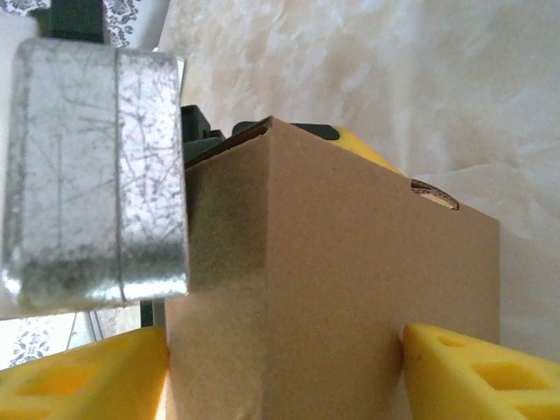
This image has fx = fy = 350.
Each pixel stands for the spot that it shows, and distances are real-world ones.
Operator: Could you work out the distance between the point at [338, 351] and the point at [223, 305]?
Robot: ~28 millimetres
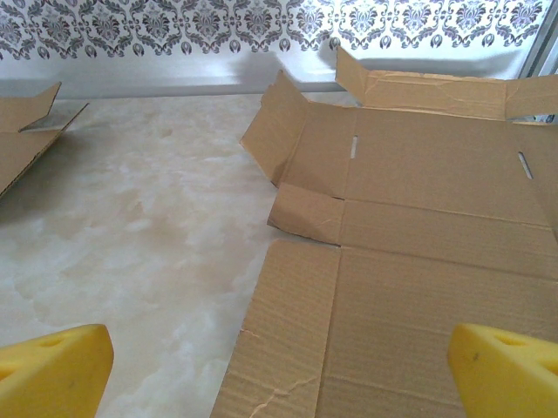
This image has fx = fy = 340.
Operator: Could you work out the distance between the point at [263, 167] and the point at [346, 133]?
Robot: ~106 millimetres
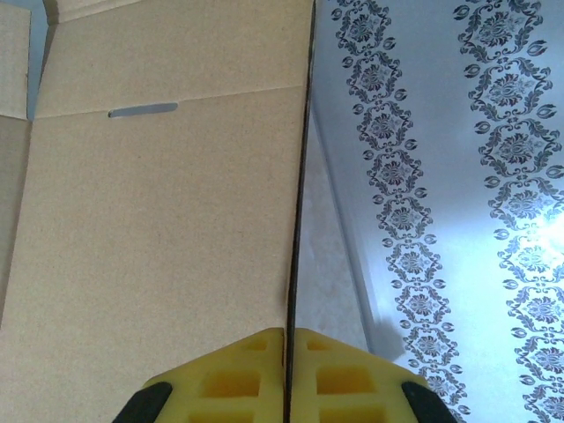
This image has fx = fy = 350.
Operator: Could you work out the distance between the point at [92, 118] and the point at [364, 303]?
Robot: ~432 millimetres
